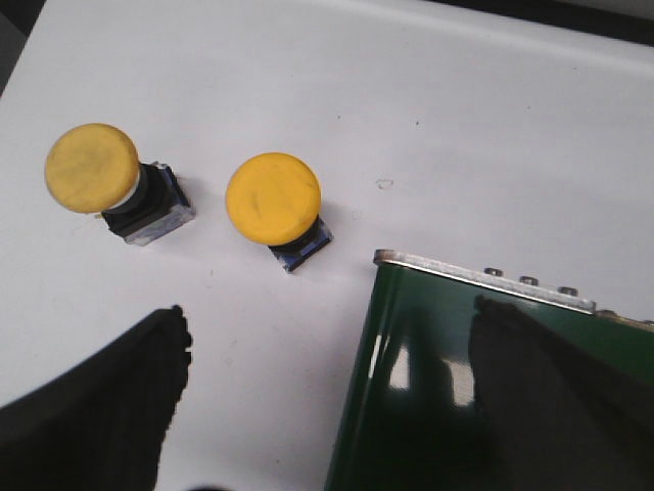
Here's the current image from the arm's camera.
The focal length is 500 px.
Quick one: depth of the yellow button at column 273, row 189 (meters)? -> 0.193m
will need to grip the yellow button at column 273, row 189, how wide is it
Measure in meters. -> 0.037m
